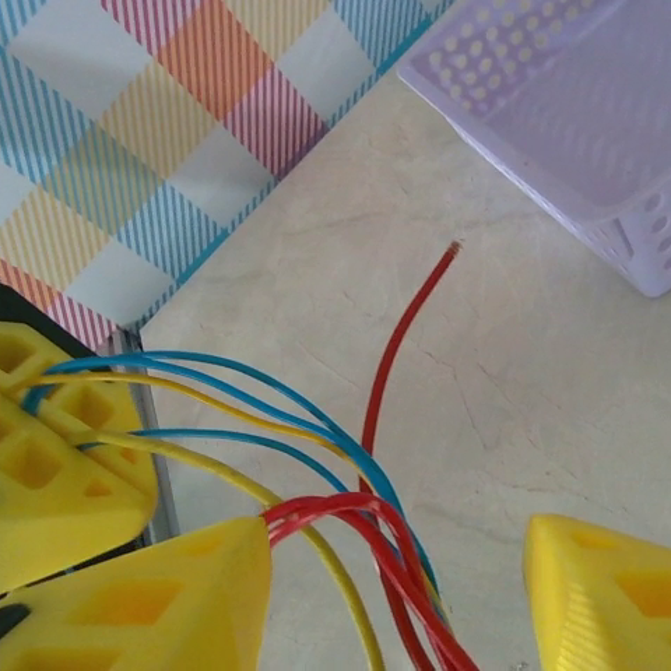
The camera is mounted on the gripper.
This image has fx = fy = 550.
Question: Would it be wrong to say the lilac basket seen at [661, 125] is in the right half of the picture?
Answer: No

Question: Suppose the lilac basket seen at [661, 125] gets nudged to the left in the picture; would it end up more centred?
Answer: Yes

